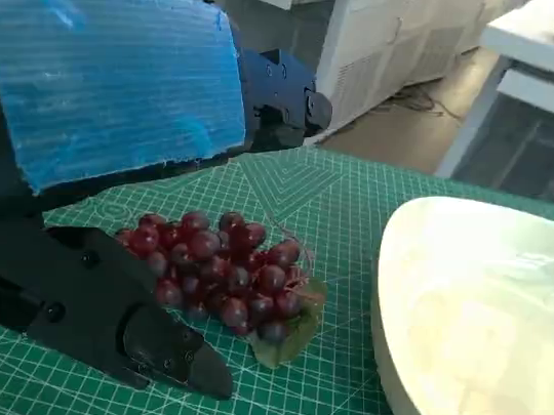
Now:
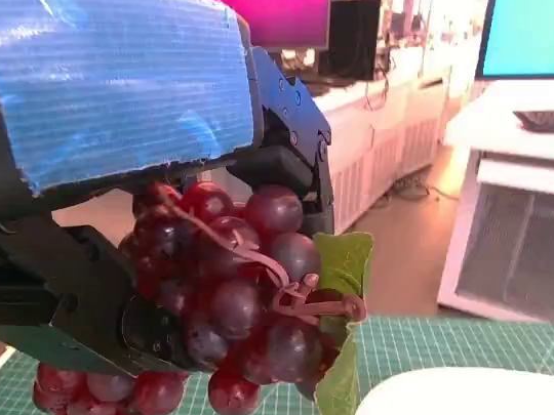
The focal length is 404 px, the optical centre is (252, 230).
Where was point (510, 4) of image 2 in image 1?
out of view
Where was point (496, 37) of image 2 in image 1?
out of view
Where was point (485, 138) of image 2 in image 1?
[522, 46]
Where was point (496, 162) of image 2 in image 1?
[522, 74]
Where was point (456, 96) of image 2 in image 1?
[490, 7]
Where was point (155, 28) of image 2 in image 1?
moved
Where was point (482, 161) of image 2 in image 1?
[509, 71]
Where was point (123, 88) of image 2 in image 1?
moved
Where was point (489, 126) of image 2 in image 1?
[527, 35]
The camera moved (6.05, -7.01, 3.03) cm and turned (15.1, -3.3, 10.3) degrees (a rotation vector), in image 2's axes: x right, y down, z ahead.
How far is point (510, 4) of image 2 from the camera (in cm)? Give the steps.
Same point in image 1: out of view, so can't triangulate
Estimated depth ~ 94.0 cm
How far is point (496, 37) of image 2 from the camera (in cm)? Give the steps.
Same point in image 1: out of view, so can't triangulate
Estimated depth ~ 98.0 cm
